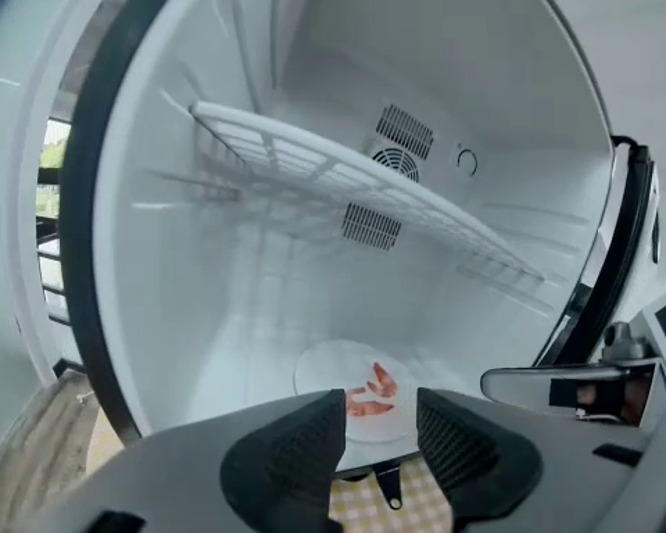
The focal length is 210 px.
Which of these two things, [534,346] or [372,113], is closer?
[534,346]

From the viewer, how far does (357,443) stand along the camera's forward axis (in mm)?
156

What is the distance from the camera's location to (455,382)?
0.860ft

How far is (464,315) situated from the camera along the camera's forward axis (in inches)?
11.61

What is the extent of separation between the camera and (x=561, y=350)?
0.492 feet

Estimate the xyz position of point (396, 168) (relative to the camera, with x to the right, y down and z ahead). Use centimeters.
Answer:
(8.1, -13.5, 26.5)

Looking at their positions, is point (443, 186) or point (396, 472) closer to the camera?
point (396, 472)

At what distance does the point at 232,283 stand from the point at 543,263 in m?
0.415

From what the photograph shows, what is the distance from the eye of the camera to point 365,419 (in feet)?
0.569

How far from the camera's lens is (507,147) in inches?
9.57

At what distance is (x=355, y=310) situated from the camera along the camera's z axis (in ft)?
1.086

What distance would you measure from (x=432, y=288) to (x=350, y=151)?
323 millimetres

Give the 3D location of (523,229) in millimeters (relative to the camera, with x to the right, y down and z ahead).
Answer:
(269, -61, 224)

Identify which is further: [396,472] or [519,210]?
[519,210]

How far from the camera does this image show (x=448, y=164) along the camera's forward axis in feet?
0.948

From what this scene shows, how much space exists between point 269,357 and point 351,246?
18.4 cm

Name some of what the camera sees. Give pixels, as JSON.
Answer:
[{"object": "white wire shelf", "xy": [350, 164]}]

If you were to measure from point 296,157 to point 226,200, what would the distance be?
0.096 metres
